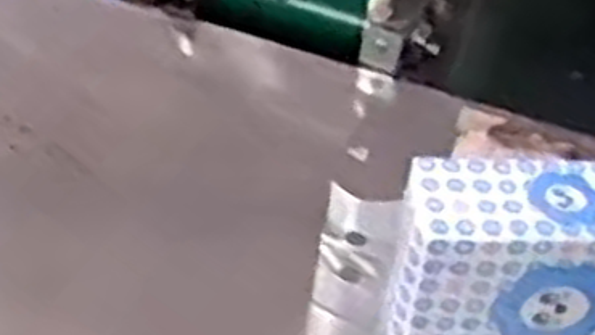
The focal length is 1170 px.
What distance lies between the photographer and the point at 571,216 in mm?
952

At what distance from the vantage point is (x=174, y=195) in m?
1.181

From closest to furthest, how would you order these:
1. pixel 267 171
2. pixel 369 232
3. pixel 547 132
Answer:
pixel 369 232
pixel 267 171
pixel 547 132

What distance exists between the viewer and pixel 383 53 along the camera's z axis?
134.8cm

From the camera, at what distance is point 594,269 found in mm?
963

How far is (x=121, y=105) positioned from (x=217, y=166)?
12.3cm

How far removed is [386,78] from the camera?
53.53 inches

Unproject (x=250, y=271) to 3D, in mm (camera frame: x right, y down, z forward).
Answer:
(-51, 110, 1245)

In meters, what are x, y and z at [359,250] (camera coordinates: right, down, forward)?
(0.053, 0.071, 1.007)

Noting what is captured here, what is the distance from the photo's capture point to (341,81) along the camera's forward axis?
142.3cm

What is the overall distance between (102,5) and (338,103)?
311mm

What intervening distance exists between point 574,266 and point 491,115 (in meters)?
0.367

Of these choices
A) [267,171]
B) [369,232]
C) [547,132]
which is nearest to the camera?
[369,232]

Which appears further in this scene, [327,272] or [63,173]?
[63,173]

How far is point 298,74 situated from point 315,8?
82 mm

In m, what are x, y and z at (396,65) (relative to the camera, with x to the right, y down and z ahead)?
(0.114, -0.118, 1.360)

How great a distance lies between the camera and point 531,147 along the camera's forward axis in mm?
1283

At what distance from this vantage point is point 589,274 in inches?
38.14

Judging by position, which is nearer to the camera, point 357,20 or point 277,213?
point 277,213

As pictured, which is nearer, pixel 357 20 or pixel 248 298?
pixel 248 298

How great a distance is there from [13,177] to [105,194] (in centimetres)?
9.9

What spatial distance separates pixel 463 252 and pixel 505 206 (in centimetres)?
5.3

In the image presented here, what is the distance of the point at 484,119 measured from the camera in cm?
130.2
